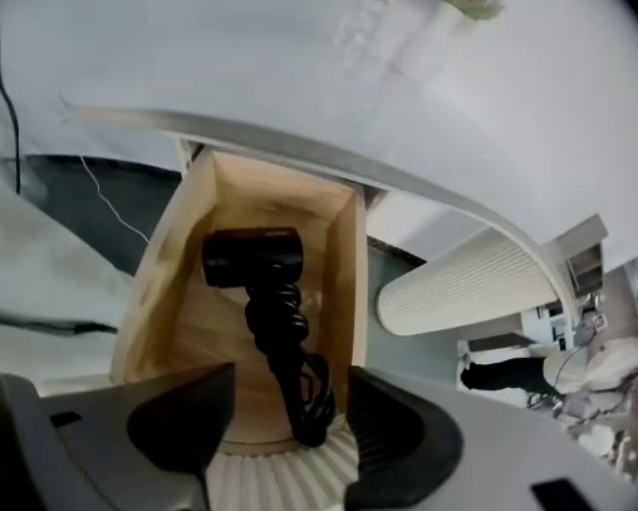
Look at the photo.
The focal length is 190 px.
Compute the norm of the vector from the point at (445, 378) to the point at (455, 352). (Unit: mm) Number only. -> 209
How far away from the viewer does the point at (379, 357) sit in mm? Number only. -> 840
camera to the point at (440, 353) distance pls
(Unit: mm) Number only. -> 1001
